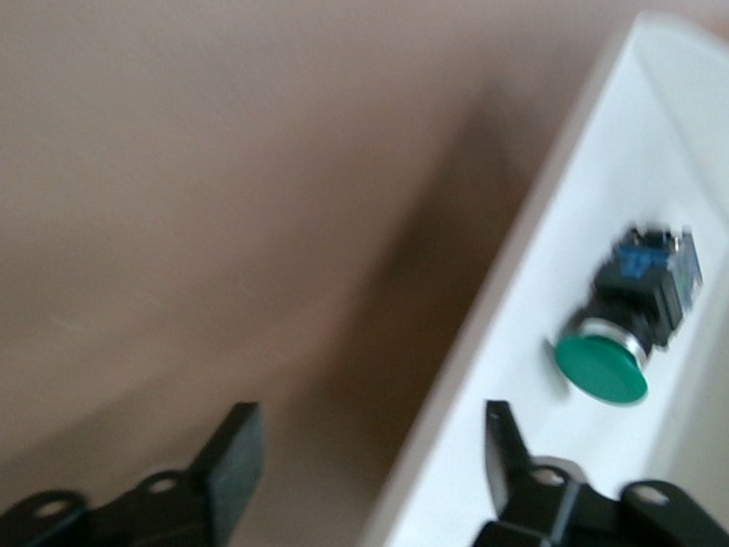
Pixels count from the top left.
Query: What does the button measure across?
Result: 46 millimetres
